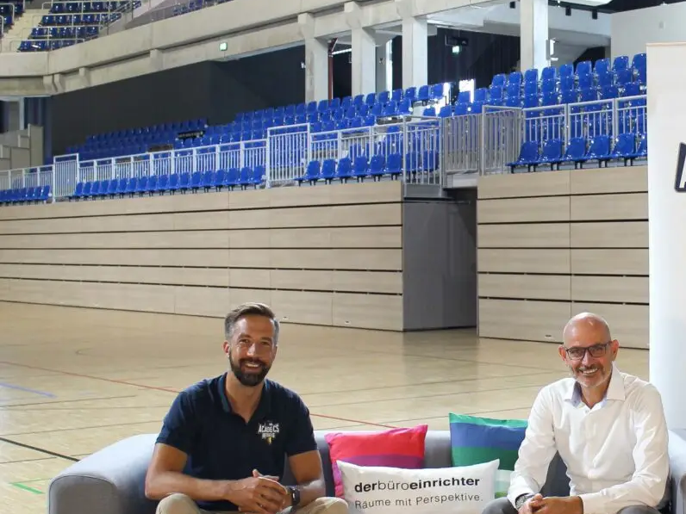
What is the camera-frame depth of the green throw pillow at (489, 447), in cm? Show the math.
Edges: (494, 418), (494, 496)
Physical span across the line of sight ≈ 28.7 cm
Apparent span = 496 - 418 = 78 px
Focal length ≈ 1180 px
Depth = focal length × physical span / apparent span = 1180 × 28.7 / 78 = 434.2 cm
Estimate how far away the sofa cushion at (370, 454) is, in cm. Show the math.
Edges: (331, 465), (424, 457)
Physical span across the line of sight ≈ 34.0 cm
Apparent span = √((424 - 331)² + (465 - 457)²) = 93 px
Depth = focal length × physical span / apparent span = 1180 × 34.0 / 93 = 431.4 cm
